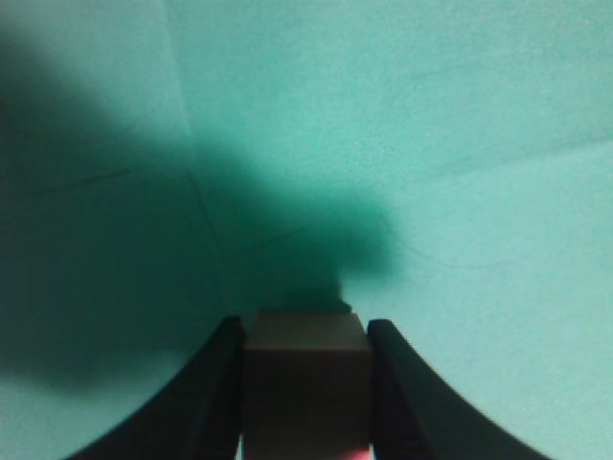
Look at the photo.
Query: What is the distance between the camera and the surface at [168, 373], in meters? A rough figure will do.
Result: Estimated at 0.14 meters.
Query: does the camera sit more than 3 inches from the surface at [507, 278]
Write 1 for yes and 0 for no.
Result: 1
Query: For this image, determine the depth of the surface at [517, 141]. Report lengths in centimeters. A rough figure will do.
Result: About 14 centimeters.
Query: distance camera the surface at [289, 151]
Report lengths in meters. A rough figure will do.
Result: Maybe 0.14 meters.
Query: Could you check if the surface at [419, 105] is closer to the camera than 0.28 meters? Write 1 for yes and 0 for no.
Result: 1
